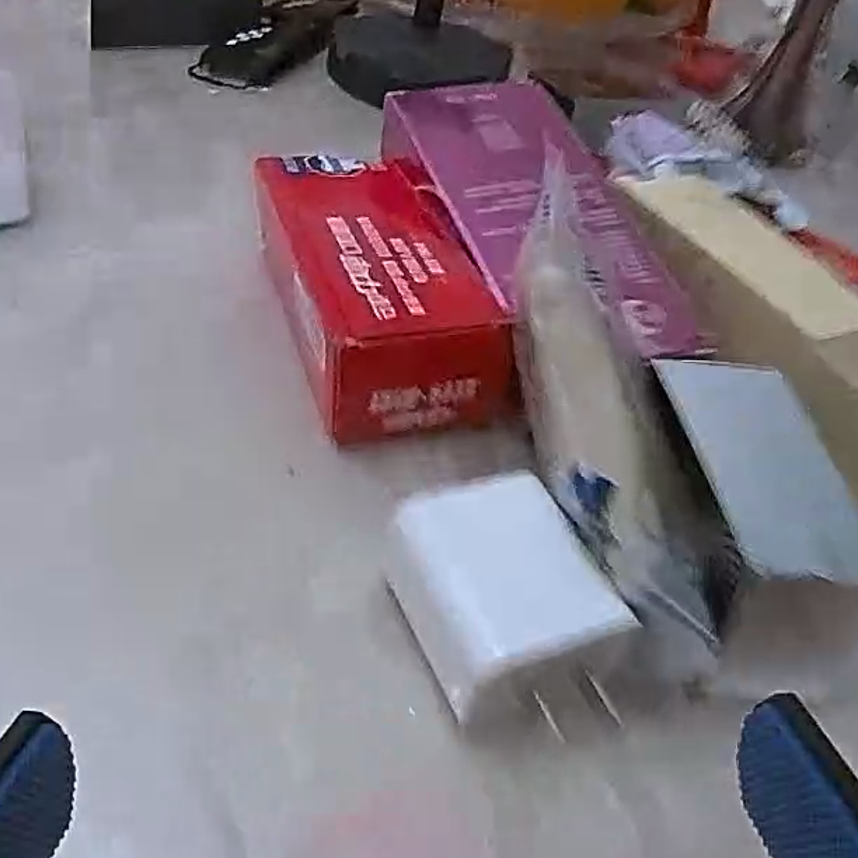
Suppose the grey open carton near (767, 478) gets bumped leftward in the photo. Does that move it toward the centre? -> Yes
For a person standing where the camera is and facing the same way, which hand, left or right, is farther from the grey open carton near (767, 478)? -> Left
